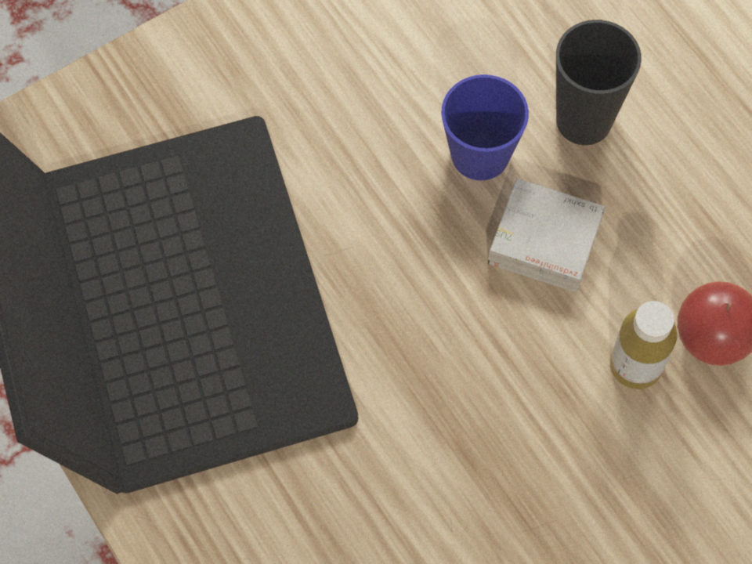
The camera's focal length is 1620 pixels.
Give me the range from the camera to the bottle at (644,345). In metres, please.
1.29 metres
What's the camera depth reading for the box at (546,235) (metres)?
1.39 metres
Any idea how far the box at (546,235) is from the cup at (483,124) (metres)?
0.13 metres
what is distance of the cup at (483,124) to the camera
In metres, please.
1.45 metres
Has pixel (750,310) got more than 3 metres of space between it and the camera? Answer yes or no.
No
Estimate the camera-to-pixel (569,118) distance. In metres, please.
1.41 metres
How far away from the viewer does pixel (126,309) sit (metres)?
1.38 metres
